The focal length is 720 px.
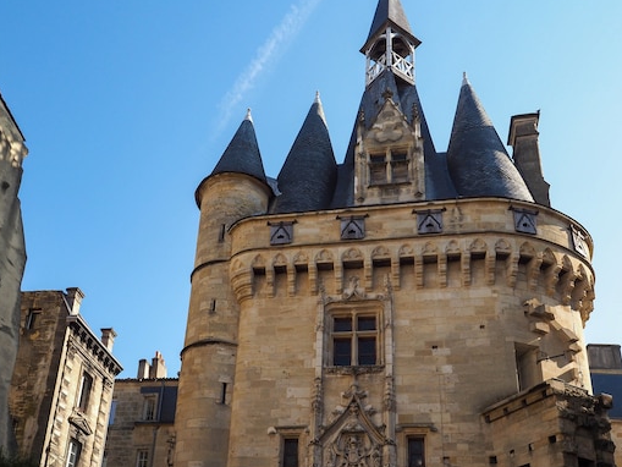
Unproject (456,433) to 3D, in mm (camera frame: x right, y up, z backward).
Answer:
(2909, -3996, -14551)

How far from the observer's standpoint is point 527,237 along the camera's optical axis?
16.2 metres

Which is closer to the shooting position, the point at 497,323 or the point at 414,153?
the point at 497,323

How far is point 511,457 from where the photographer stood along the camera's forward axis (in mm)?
13676

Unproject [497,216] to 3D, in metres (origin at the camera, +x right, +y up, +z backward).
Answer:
(4.26, 0.38, -16.53)

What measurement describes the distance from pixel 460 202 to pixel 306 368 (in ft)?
17.0

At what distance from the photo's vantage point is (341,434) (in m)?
14.9

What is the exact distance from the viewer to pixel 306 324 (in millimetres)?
16456

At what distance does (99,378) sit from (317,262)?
13.1 m

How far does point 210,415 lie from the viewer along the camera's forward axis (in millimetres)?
16096

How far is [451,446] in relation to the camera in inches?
569

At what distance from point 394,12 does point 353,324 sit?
14.8m

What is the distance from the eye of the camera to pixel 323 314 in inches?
644

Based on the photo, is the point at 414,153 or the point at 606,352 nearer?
the point at 414,153

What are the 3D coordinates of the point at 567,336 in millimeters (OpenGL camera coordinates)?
(5642, -2268, -15994)

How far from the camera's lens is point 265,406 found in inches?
616

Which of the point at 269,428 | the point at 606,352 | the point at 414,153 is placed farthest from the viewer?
the point at 606,352

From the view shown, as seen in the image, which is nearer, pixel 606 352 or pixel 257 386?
pixel 257 386

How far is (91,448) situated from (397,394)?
14331 millimetres

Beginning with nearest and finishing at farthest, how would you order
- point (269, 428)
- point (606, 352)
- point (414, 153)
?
point (269, 428) → point (414, 153) → point (606, 352)

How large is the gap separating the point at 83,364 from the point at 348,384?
1261 cm

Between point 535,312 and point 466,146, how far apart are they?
5.86 metres

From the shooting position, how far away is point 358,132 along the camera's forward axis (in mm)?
19684
